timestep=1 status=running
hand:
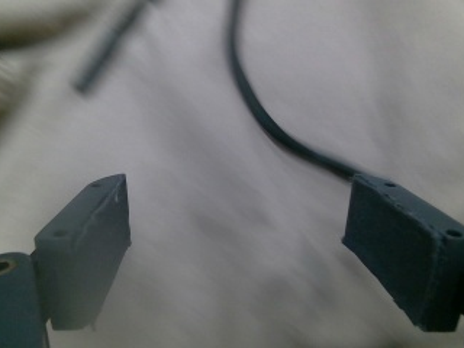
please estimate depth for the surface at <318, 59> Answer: Maybe 15.1 centimeters.
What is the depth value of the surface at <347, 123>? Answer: It's roughly 13.7 centimeters from the lens.
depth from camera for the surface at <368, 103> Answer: Depth: 14.1 centimeters.
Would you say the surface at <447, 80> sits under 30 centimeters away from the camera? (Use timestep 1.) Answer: yes
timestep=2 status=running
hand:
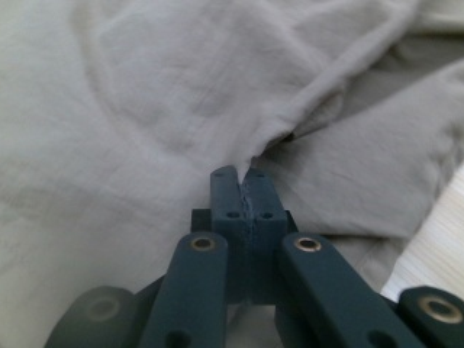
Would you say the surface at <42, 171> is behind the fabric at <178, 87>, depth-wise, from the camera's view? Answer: no
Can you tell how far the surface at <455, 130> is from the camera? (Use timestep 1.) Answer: 13.4 centimeters from the camera.
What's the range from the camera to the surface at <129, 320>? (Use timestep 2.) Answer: Roughly 5.3 centimeters.
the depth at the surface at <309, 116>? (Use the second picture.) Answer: The surface at <309, 116> sits about 13.2 centimeters away.
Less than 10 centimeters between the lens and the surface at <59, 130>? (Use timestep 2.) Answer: no
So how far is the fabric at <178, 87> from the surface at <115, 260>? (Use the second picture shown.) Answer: Roughly 8.7 centimeters in a straight line.
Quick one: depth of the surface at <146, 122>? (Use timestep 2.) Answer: That's 14.5 centimeters.
